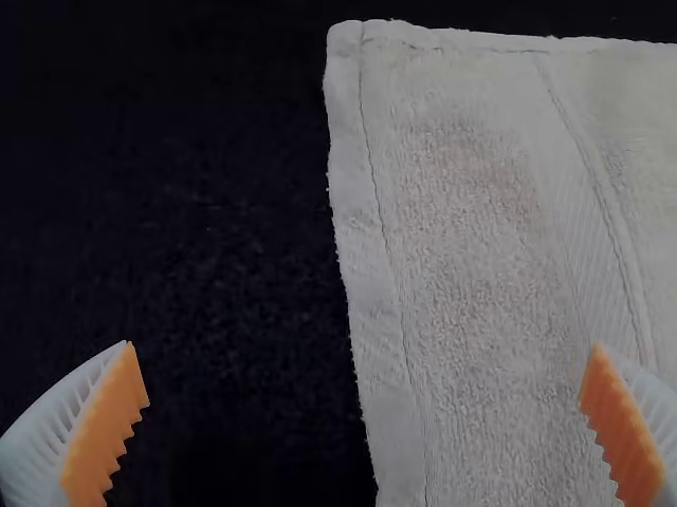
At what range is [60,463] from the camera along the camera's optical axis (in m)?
0.082

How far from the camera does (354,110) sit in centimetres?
18.2

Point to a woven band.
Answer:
(597, 211)

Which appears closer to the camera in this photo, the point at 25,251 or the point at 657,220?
the point at 25,251

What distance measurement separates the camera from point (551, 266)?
0.550ft

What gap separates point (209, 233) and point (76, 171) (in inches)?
2.16

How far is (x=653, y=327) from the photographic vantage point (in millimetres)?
162

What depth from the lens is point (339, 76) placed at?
187 mm

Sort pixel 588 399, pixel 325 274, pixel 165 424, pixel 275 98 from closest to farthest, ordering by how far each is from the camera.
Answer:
pixel 588 399, pixel 165 424, pixel 325 274, pixel 275 98

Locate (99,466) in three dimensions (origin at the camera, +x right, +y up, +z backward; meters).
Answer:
(-0.051, -0.039, -0.093)

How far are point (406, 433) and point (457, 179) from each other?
0.257 feet

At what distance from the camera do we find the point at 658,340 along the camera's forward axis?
0.526ft

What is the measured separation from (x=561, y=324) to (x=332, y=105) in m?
0.099

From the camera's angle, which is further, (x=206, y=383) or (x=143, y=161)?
(x=143, y=161)

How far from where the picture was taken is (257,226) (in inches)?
6.54

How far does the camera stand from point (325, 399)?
149 millimetres

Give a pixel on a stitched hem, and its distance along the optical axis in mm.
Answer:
[385,264], 164 mm

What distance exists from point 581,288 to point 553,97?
7.3 cm

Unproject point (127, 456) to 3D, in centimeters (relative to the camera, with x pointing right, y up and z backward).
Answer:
(-6.5, -5.2, -13.7)
